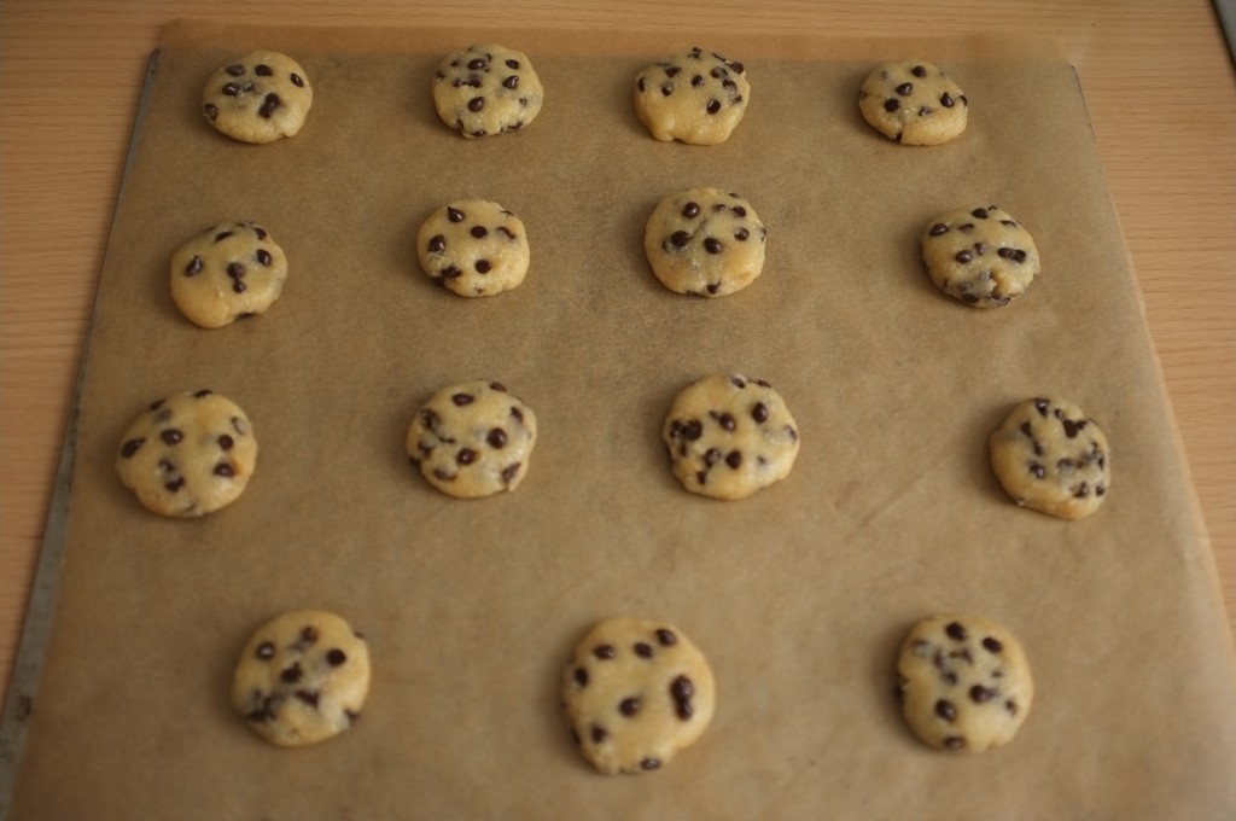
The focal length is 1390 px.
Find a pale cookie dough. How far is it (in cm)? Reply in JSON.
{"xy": [636, 696], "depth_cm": 43.1}
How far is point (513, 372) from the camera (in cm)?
48.6
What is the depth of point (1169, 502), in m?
0.472
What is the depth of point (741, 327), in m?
0.497
